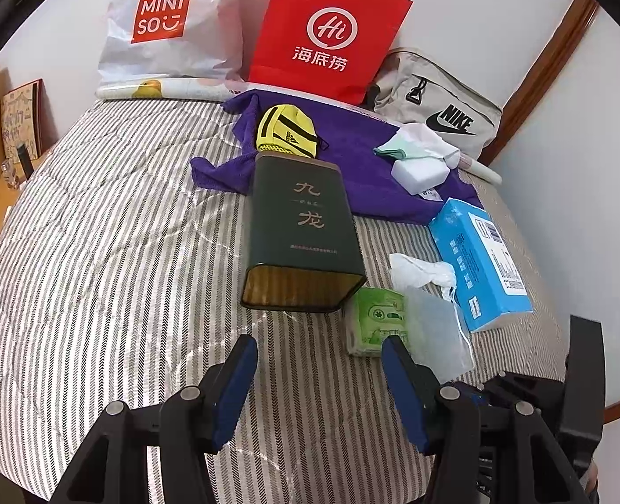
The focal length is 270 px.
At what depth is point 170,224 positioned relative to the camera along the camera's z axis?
0.220m

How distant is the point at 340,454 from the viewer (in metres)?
0.153

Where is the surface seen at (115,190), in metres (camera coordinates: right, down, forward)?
(-0.200, -0.066, 0.220)

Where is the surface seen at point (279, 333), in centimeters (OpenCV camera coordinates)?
(-2.4, 6.1, 19.6)

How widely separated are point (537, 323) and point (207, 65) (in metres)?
0.688

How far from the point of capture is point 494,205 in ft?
1.680

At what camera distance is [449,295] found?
27.7 centimetres

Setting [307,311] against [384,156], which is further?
[384,156]

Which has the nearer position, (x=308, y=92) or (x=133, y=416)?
(x=133, y=416)

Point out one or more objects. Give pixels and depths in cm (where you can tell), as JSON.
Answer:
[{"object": "dark green tin", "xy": [302, 230], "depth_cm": 17.6}, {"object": "white Miniso bag", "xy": [162, 28]}, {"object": "green tissue pack", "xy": [375, 323], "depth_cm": 19.9}, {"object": "red paper bag", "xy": [329, 33]}, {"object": "yellow pouch", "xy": [287, 132], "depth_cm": 30.3}, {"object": "grey Nike bag", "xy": [438, 103], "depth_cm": 44.7}]

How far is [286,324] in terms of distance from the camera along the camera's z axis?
0.202 meters

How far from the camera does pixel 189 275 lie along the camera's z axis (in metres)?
0.199

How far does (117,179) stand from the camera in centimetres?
22.8

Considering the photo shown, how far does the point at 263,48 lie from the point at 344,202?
0.367 m

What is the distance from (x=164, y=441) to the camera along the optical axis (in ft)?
0.168

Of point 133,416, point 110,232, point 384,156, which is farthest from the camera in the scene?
point 384,156

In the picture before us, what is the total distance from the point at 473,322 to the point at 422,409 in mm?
233

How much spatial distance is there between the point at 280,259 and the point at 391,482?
0.191 meters
